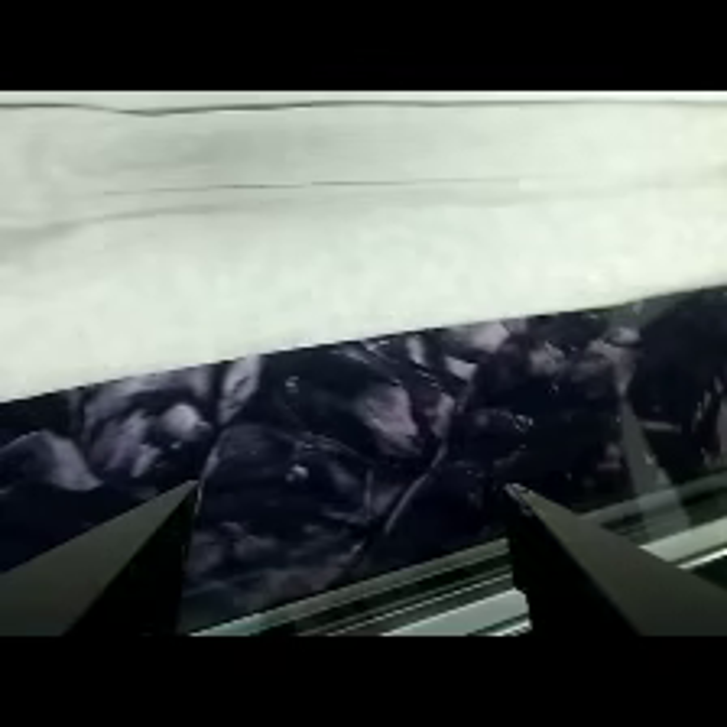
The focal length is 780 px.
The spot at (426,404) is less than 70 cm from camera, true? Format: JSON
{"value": true}
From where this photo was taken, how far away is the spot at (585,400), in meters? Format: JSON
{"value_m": 0.531}
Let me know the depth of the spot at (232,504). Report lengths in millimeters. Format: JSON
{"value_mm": 441}
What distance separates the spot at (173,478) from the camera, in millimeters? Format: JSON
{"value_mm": 422}
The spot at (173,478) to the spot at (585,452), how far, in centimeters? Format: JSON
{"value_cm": 29.2}
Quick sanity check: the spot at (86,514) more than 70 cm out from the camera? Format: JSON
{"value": false}
